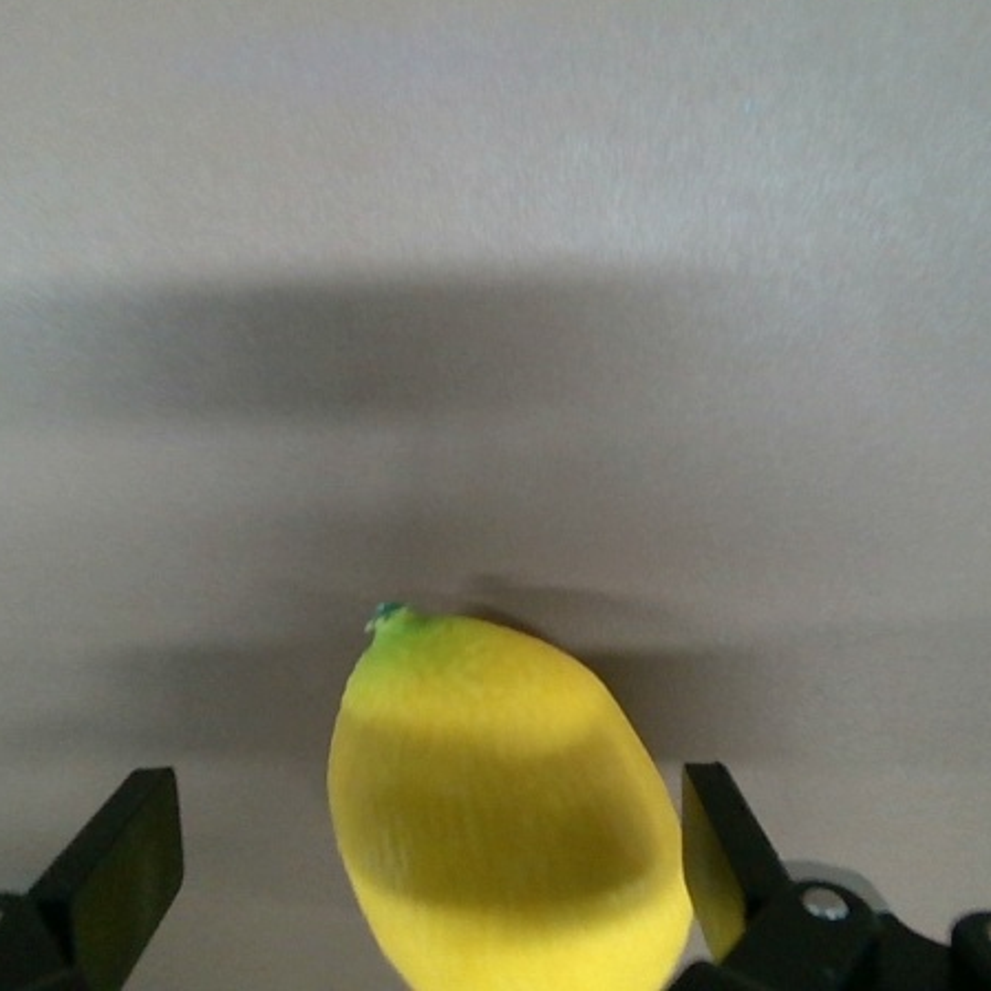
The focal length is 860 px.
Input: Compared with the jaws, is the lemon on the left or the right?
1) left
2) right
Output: 2) right
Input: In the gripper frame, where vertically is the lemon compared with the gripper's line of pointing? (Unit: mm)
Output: down: 1 millimetre
